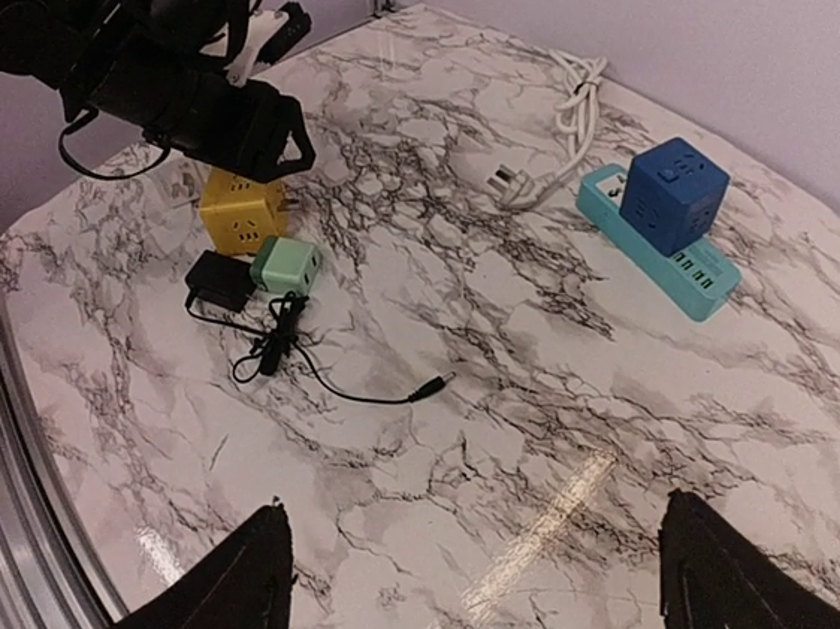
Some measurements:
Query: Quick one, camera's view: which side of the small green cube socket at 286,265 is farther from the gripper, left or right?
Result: Left
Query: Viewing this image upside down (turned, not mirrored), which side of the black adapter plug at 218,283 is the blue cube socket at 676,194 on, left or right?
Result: Left
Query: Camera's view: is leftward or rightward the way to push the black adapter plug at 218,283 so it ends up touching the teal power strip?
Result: Rightward
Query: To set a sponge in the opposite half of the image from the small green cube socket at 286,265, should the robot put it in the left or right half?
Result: Right
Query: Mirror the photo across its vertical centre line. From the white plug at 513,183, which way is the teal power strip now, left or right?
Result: Left
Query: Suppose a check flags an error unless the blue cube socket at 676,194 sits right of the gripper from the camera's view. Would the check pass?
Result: Yes
